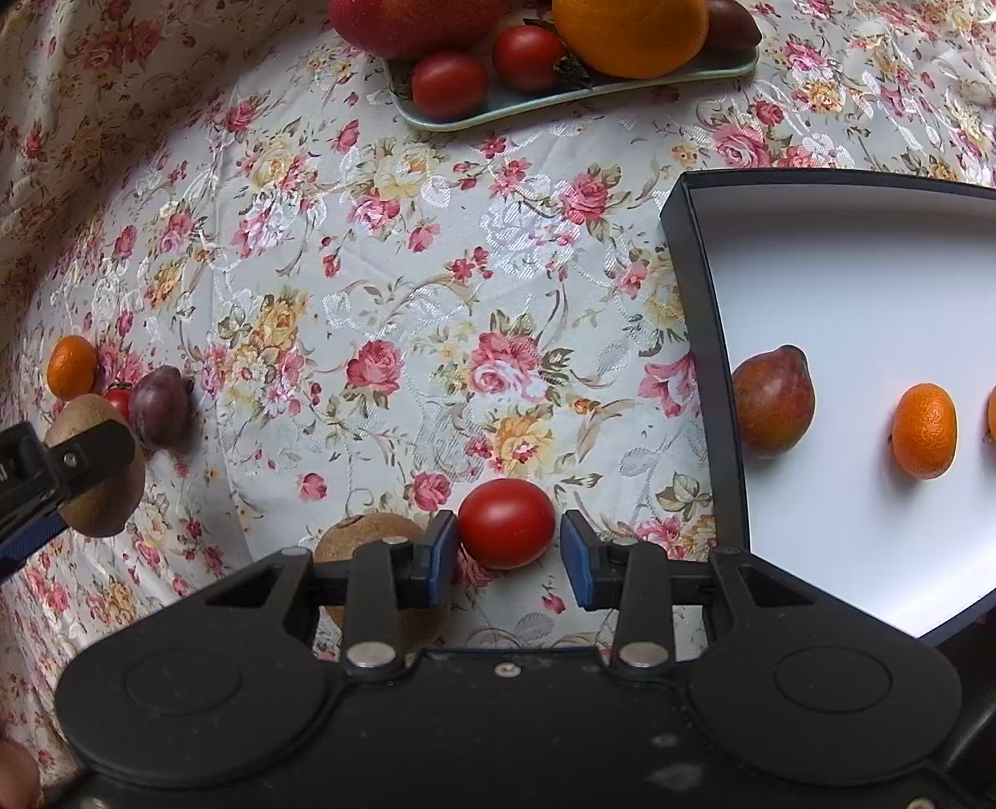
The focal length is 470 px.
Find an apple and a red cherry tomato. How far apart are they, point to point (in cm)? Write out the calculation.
Apple: at (392, 29), depth ≈ 14.1 cm
Red cherry tomato: at (506, 521), depth ≈ 16.1 cm
Gap in the image plane ≈ 20.3 cm
Depth gap = 16.1 − 14.1 = 2.0 cm
Straight-line distance = √(gap in the image plane² + depth gap²) = √(20.3² + 2.0²) = 20.4 cm
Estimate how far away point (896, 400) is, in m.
0.17
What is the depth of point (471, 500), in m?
0.17
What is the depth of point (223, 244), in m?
0.20
